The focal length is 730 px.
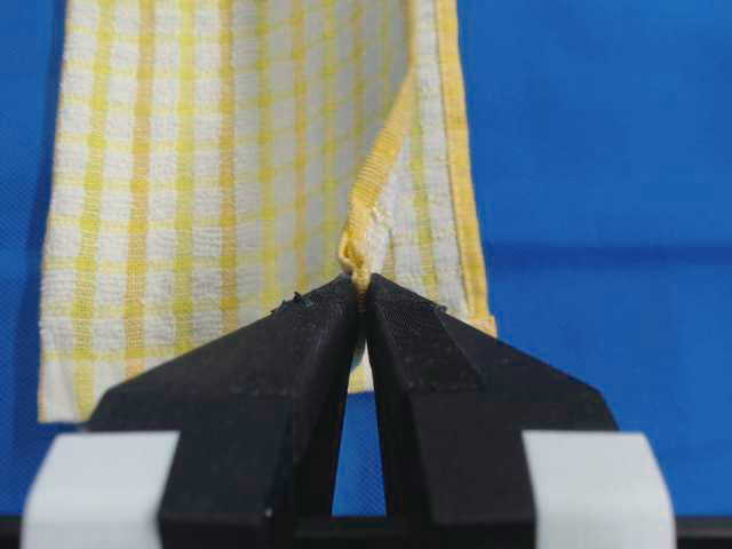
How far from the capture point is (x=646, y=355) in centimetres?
23.6

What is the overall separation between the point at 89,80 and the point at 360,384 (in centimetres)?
13.0

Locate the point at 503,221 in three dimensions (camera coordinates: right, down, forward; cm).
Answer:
(5.0, -1.6, 24.2)

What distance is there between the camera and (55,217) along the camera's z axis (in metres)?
0.21

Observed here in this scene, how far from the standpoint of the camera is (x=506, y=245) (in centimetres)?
24.0

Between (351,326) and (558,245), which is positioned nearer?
(351,326)

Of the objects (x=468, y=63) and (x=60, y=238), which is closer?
(x=60, y=238)

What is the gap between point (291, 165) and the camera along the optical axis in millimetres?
235

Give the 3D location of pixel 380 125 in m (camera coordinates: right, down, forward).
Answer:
(0.009, -0.048, 0.242)

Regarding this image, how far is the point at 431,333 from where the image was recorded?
0.11 metres

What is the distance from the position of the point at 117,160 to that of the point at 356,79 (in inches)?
3.28

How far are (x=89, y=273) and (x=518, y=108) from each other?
0.15 meters

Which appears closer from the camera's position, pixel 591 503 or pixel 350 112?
pixel 591 503

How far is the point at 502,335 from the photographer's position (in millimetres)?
231

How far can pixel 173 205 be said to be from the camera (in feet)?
0.74

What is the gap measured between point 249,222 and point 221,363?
0.456 ft

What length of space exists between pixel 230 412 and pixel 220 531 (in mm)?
16

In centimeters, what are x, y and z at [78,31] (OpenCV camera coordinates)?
(-9.0, -7.8, 23.7)

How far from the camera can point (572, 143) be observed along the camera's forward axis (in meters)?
0.26

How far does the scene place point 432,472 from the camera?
69mm

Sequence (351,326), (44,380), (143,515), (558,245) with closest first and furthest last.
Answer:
(143,515), (351,326), (44,380), (558,245)

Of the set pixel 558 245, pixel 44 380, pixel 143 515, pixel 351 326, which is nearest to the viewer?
pixel 143 515

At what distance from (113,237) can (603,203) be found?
161 mm
